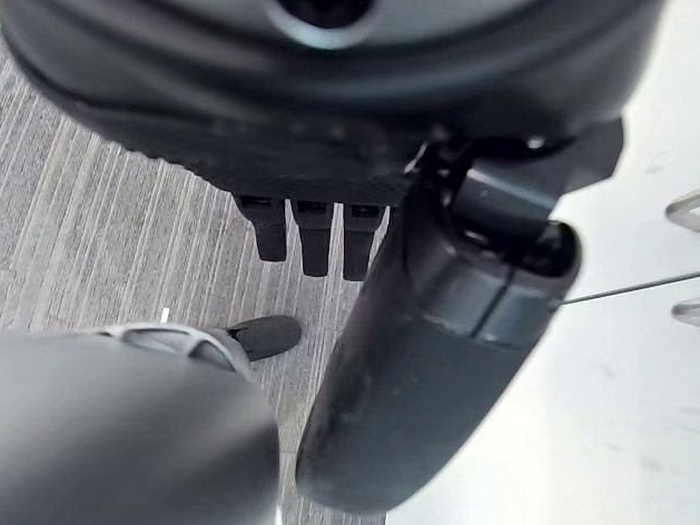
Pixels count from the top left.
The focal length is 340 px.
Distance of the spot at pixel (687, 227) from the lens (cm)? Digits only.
18.5
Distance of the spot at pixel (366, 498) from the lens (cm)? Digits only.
8.2
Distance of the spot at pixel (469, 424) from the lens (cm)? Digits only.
6.5
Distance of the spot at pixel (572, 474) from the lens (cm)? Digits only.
24.6
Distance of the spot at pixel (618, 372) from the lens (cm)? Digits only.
22.5
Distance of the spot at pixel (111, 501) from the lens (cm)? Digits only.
8.9
